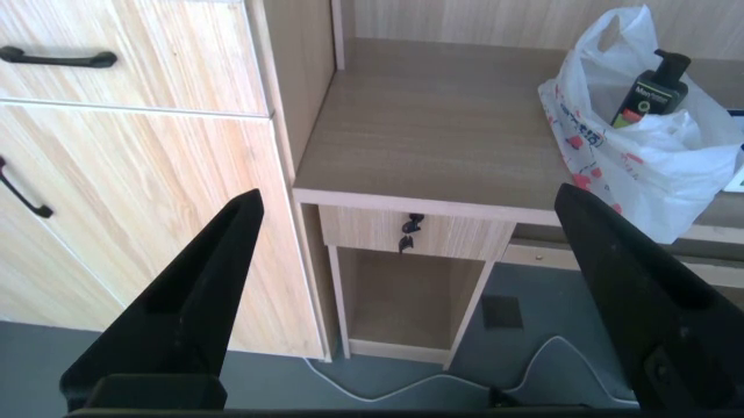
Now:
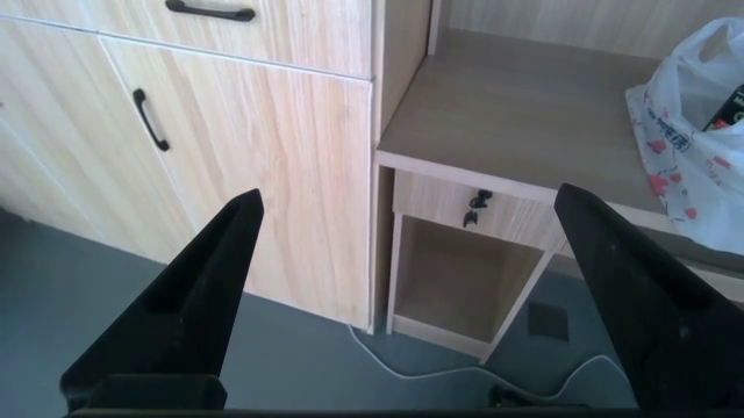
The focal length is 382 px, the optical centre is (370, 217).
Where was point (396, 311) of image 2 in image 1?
[351, 336]
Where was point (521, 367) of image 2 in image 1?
[483, 365]
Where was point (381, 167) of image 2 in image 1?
[303, 205]
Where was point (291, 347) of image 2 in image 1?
[245, 395]
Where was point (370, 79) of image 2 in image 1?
[268, 115]
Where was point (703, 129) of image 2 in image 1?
[613, 121]
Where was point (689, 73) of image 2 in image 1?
[592, 64]
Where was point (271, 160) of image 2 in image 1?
[178, 212]
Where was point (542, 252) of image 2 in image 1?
[483, 262]
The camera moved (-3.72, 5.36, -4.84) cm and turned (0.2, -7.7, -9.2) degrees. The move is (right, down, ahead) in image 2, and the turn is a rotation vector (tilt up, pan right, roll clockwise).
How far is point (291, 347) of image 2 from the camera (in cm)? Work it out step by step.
Same point in image 1: (245, 395)
Lens distortion: small
Without the rotation = (245, 395) rotated by (-0.2, 7.7, 9.2) degrees = (274, 372)
Disparity in y = 372 - 347 = 25 px
Pixels from centre = 372 - 217 = 155 px
Depth = (focal length * move down - pixels from centre * move ahead) / disparity = (382 * 5.36 - 155 * (-4.84)) / 25 = (2047.52 - (-750.2)) / 25 = 2797.72 / 25 = 111.9 cm
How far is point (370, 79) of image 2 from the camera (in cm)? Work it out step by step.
Same point in image 1: (268, 115)
Lens distortion: small
Without the rotation = (268, 115) rotated by (-0.2, 7.7, 9.2) degrees = (338, 108)
Disparity in x = 338 - 370 = -32 px
Pixels from centre = 338 - 370 = -32 px
Depth = (focal length * move right - pixels from centre * move ahead) / disparity = (382 * (-3.72) - (-32) * (-4.84)) / (-32) = (-1421.04 - 154.88) / (-32) = -1575.92 / (-32) = 49.2 cm
